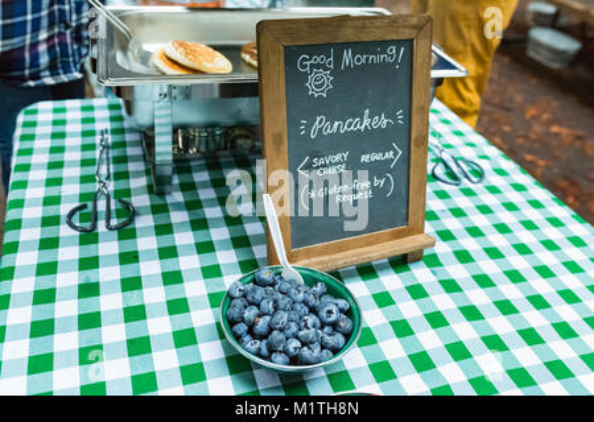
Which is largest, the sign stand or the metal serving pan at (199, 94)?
the metal serving pan
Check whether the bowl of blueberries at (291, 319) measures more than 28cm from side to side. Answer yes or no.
no
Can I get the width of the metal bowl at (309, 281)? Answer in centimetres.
15.9cm
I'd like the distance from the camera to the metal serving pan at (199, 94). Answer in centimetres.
116.3cm
